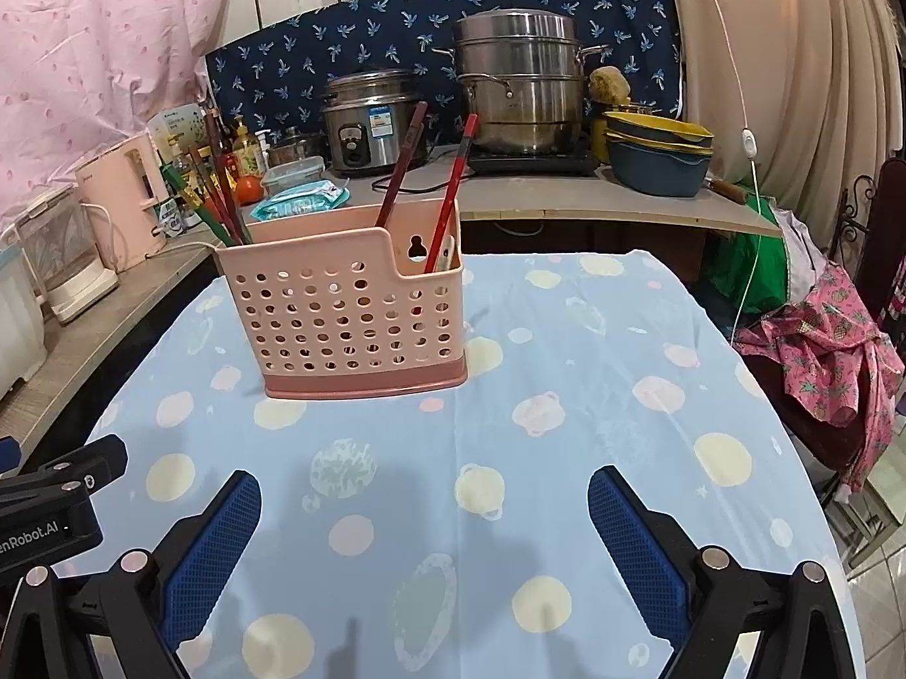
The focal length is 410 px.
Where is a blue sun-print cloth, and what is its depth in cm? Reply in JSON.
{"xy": [424, 569], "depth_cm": 22.2}
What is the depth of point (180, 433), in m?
0.33
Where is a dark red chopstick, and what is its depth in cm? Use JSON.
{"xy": [472, 120], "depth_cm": 28.2}
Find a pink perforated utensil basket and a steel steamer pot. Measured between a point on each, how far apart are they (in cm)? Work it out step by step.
Pink perforated utensil basket: at (341, 312), depth ≈ 29.9 cm
Steel steamer pot: at (519, 61), depth ≈ 61.7 cm
Gap in the image plane ≈ 60.0 cm
Depth gap = 61.7 - 29.9 = 31.8 cm
Straight-line distance = √(gap in the image plane² + depth gap²) = √(60.0² + 31.8²) = 67.9 cm
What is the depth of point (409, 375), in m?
0.34
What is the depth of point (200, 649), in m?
0.18
